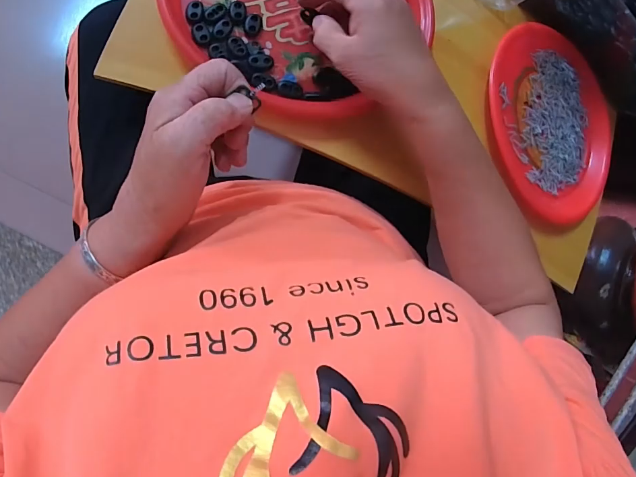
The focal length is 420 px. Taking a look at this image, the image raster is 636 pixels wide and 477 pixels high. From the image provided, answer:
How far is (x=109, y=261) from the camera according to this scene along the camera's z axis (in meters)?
0.231

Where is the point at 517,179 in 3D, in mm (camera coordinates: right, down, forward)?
(219, -72, 416)

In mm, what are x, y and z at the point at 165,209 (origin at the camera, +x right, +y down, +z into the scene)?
(-86, -18, 224)

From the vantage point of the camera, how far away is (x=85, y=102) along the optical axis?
36.4 centimetres

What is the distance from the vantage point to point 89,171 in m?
0.372

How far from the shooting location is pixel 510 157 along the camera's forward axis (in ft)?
1.351

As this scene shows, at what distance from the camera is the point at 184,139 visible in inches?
8.05

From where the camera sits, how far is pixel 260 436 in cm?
14.7

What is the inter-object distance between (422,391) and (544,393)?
0.076 m

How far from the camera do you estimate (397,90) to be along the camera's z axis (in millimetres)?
272

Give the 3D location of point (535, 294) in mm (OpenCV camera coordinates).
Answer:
(180, 39, 306)

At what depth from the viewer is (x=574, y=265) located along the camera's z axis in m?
0.475

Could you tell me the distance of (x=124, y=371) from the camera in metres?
0.151
